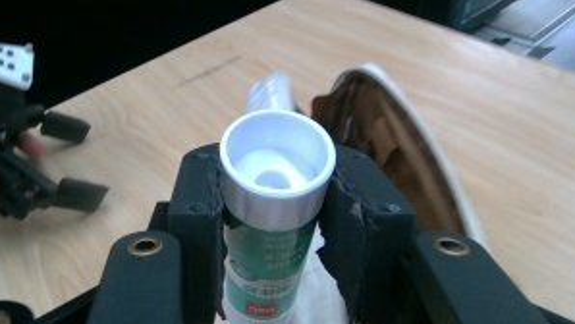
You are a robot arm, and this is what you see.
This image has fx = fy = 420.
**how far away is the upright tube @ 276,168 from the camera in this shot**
9.8 cm.

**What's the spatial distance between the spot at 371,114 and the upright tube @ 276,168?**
17.2 cm.

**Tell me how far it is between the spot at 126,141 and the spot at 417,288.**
36.4 cm.

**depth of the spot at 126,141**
38.8 cm.

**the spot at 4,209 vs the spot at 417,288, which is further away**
The spot at 4,209.

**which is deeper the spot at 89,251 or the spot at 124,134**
The spot at 124,134.

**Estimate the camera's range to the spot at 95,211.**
32.5 cm.

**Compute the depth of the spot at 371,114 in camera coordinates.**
25.9 cm.

